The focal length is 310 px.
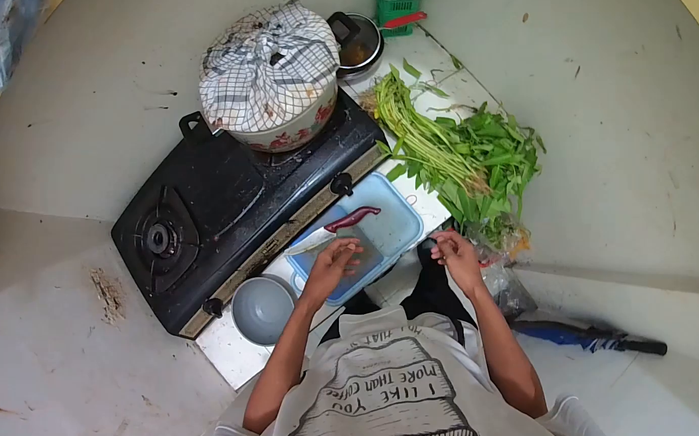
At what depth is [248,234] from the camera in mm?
652

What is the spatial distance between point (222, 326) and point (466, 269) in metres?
0.639

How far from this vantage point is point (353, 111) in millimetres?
667

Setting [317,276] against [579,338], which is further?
[579,338]

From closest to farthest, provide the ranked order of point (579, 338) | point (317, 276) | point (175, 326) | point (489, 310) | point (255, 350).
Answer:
point (489, 310) → point (317, 276) → point (175, 326) → point (255, 350) → point (579, 338)

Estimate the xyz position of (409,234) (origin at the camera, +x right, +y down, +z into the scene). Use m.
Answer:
(0.144, 0.040, 0.742)

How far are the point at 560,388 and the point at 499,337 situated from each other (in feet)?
2.660

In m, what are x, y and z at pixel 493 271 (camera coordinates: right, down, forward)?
(0.740, 0.272, 1.469)

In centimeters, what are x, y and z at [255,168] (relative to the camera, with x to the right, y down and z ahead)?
(-20.7, -11.0, 65.5)

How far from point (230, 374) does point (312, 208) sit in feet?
1.726

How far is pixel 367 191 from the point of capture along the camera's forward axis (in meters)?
0.759

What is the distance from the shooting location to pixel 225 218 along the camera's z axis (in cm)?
65.3

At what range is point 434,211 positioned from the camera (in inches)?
29.43

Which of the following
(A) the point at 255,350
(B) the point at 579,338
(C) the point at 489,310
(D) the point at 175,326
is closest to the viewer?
(C) the point at 489,310

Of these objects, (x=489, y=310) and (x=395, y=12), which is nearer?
(x=489, y=310)

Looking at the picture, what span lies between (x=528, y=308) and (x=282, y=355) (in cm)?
141.6

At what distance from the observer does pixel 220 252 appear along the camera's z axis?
0.656m

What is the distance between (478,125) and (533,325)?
1063 mm

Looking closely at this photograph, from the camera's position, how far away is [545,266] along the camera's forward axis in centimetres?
108.9

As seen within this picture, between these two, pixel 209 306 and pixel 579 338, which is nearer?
pixel 209 306

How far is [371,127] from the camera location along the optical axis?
66.6 cm

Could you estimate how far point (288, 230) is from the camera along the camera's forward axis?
0.690 meters

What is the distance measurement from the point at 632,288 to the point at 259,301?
1049 millimetres
